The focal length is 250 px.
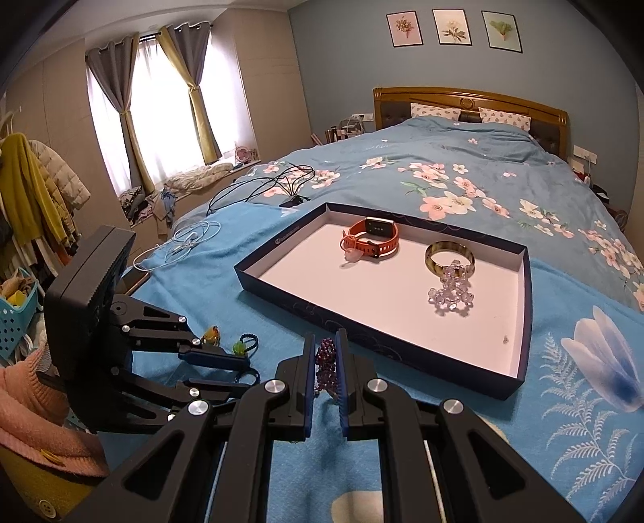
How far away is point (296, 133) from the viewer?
8.270 ft

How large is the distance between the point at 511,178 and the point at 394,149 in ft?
1.692

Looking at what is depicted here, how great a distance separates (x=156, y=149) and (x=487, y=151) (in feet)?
8.812

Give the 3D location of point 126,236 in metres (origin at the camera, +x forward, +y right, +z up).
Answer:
(0.122, -0.128, 0.027)

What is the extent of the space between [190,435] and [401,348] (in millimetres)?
152

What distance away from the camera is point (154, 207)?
1.648 meters

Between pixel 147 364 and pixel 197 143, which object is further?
pixel 197 143

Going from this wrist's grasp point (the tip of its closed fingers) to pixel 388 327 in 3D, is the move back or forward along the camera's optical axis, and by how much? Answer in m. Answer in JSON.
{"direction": "forward", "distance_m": 0.085}

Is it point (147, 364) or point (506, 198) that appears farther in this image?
point (506, 198)

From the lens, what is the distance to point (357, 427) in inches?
2.64

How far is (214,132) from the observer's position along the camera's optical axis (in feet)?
6.888

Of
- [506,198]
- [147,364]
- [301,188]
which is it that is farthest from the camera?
[301,188]

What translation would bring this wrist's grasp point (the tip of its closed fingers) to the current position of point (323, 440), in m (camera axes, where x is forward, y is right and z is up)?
(0.016, -0.001, -0.076)

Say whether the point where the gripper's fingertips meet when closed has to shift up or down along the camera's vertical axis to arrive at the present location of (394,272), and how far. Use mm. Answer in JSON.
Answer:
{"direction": "up", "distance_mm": 44}

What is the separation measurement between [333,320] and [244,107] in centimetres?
261.9

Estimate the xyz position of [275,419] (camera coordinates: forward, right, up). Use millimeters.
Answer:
(68, -15, -44)

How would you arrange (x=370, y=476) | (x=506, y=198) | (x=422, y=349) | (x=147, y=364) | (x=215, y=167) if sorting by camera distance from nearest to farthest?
(x=370, y=476) → (x=422, y=349) → (x=147, y=364) → (x=506, y=198) → (x=215, y=167)

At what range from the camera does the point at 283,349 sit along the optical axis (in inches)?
8.43

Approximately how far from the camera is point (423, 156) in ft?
2.559

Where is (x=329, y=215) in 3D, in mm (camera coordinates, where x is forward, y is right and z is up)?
(381, 10, 99)

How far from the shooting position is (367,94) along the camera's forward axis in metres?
1.959

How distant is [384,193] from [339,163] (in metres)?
0.558

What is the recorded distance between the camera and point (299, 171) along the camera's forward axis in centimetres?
104.6

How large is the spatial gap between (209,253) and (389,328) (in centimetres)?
29.1

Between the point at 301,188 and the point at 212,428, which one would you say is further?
the point at 301,188

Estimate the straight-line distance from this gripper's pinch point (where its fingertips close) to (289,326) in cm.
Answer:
11.1

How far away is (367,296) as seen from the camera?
24.8 cm
